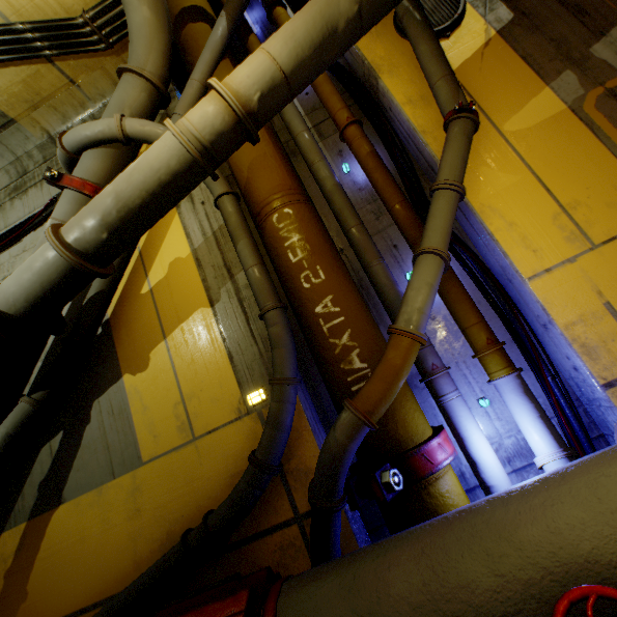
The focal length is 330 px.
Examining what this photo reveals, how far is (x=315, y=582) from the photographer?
2.06 meters

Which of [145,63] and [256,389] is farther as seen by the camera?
[145,63]

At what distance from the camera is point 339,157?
4372mm

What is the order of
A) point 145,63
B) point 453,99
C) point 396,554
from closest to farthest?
point 396,554, point 453,99, point 145,63

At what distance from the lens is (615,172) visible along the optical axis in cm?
308

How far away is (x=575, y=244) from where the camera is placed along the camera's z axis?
3.03 metres

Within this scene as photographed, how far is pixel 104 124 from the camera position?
143 inches

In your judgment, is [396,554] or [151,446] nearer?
[396,554]

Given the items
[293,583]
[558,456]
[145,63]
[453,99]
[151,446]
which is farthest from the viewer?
[145,63]

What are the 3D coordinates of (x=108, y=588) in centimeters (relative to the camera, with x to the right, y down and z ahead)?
(-202, 283, 342)

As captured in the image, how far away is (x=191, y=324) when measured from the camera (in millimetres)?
3858

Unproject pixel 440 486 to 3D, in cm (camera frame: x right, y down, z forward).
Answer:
(107, 145, 272)

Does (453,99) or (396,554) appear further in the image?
(453,99)

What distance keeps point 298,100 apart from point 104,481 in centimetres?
545

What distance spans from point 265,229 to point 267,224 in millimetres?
58

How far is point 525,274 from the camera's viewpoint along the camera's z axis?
308cm

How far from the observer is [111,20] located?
4169 mm

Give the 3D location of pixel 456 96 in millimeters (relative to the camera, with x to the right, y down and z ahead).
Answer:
(1448, -2069, 3194)

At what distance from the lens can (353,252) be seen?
403cm

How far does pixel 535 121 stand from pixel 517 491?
349 centimetres

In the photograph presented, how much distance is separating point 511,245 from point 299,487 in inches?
121

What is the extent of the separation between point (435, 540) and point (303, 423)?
5.22ft

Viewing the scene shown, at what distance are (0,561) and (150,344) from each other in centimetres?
289
